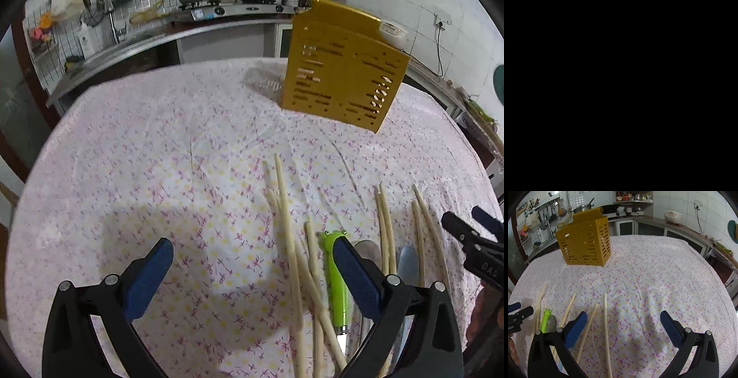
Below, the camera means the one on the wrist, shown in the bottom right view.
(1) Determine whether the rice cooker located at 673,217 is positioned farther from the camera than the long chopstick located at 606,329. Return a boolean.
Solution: true
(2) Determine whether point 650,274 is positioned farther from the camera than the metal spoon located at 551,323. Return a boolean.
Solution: true
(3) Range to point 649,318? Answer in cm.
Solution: 14.1 cm
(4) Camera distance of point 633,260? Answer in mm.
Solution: 249 mm
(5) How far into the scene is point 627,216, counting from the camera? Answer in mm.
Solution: 1086 mm
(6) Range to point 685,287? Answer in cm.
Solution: 17.7 cm
